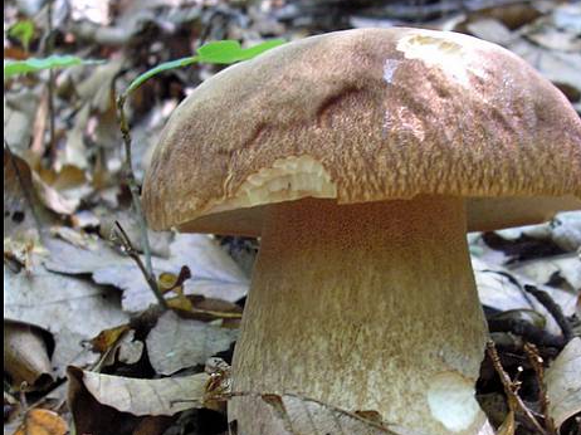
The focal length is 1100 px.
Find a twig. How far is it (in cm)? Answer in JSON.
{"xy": [437, 6], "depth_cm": 64.8}
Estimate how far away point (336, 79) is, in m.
0.275
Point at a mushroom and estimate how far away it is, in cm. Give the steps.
Location: (370, 209)
Endpoints: (234, 416), (464, 35)
Size in pixels = √((464 − 234)² + (416 − 35)²) = 445 px
True size ≈ 11.7 cm
Distance from the camera = focal length × true size / size in pixels = 1100 × 11.7 / 445 = 28.9 cm
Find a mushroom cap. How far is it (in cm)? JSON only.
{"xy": [372, 133], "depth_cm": 26.8}
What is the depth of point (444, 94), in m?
0.273
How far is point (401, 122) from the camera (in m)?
0.269
